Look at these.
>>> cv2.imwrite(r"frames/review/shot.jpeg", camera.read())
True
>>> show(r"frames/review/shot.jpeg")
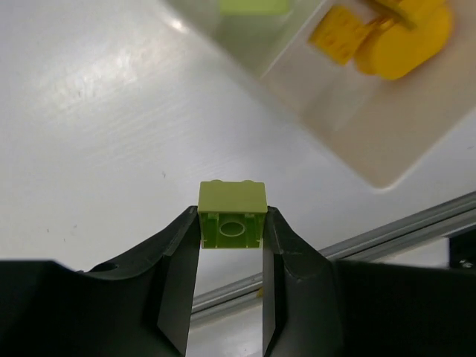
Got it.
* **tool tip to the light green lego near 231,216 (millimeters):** 15
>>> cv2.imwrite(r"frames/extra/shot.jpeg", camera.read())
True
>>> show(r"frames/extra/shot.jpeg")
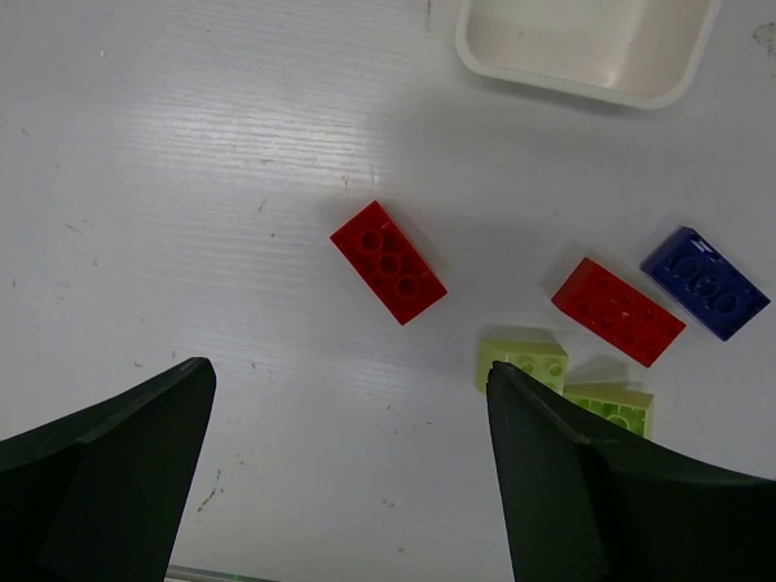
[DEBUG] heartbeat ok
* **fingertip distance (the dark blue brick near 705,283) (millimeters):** 235
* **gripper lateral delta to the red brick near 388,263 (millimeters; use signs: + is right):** +19
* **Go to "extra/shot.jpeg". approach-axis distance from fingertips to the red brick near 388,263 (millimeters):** 113
